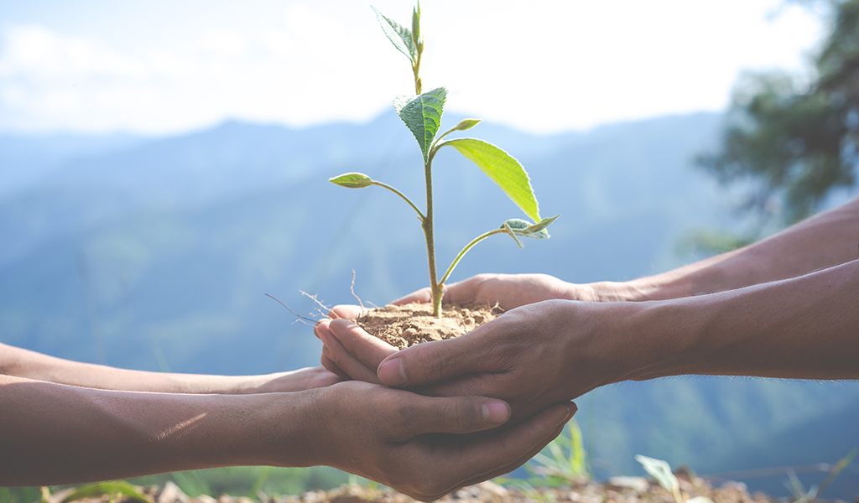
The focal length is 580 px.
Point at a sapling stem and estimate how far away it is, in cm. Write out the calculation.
Location: (431, 245)
Opposite edges: (428, 160), (436, 317)
Apparent size = √((436 - 428)² + (317 - 160)²) = 157 px
Real size ≈ 9.3 cm
Distance = focal length × real size / apparent size = 580 × 9.3 / 157 = 34.4 cm
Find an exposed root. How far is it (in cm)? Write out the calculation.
Location: (296, 314)
Opposite edges: (265, 293), (315, 322)
Apparent size = √((315 - 265)² + (322 - 293)²) = 58 px
Real size ≈ 3.5 cm
Distance = focal length × real size / apparent size = 580 × 3.5 / 58 = 35.0 cm
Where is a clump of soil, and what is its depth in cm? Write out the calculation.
Location: (424, 323)
Opposite edges: (356, 323), (502, 311)
Apparent size = √((502 - 356)² + (323 - 311)²) = 146 px
Real size ≈ 8.4 cm
Distance = focal length × real size / apparent size = 580 × 8.4 / 146 = 33.4 cm
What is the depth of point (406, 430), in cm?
27.2
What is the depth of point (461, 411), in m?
0.27
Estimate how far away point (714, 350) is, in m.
0.29
